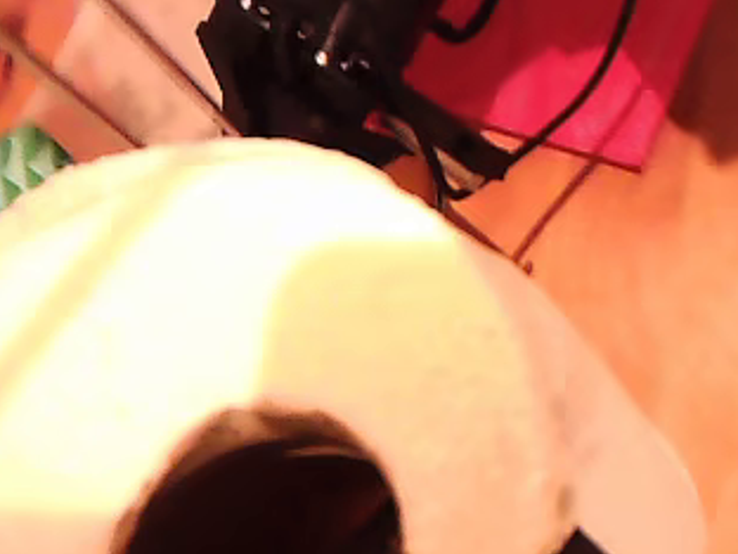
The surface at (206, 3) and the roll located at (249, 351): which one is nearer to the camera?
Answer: The roll located at (249, 351)
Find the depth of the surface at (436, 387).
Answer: About 10.8 cm
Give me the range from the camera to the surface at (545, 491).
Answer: About 10.6 cm
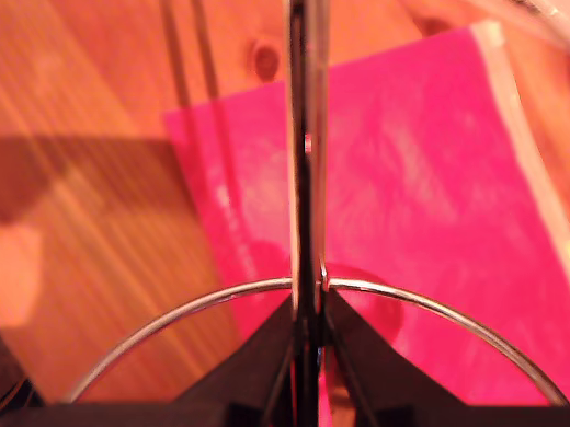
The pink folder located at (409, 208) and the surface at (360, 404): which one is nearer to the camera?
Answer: The surface at (360, 404)
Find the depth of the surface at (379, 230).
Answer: About 22.9 cm
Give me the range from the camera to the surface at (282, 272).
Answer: About 21.9 cm
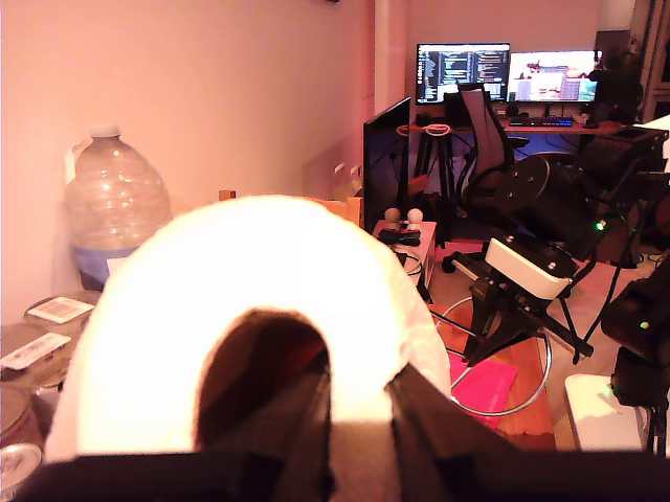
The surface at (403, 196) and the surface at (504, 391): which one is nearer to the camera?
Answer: The surface at (504, 391)
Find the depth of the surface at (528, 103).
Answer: About 352.8 cm
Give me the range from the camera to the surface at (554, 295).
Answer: About 42.4 cm
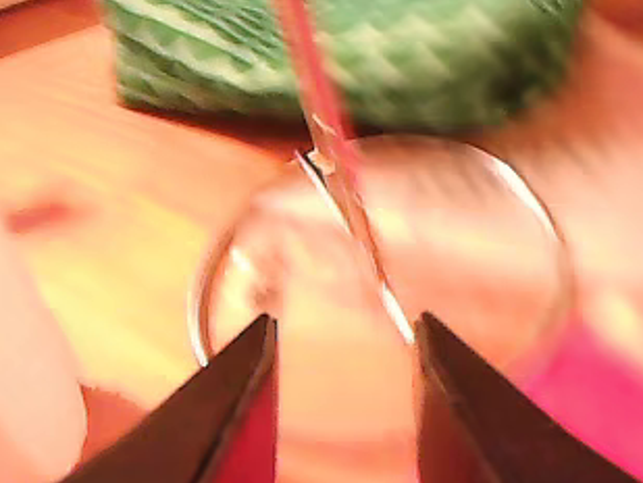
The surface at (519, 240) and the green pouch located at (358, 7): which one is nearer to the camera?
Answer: The surface at (519, 240)
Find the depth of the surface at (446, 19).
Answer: About 35.6 cm
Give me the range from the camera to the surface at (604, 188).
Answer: About 35.2 cm
